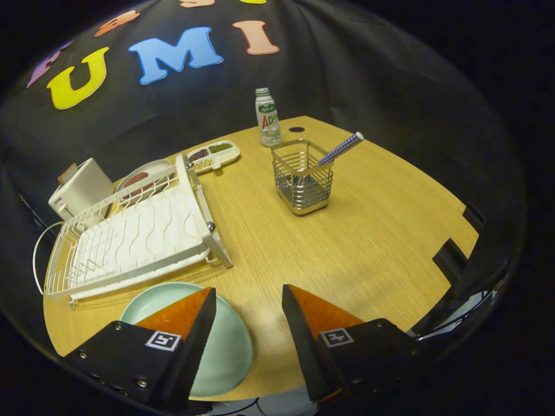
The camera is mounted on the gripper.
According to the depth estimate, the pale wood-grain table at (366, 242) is 24.2 cm from the camera.
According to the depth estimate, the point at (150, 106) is 50.7 cm from the camera.
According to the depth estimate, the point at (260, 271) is 23.0 cm from the camera.
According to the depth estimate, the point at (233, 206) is 33.8 cm from the camera.
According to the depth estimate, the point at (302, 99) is 82.4 cm from the camera.
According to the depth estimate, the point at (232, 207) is 33.8 cm from the camera.
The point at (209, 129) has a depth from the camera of 70.9 cm.
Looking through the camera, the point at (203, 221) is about 18.4 cm away.
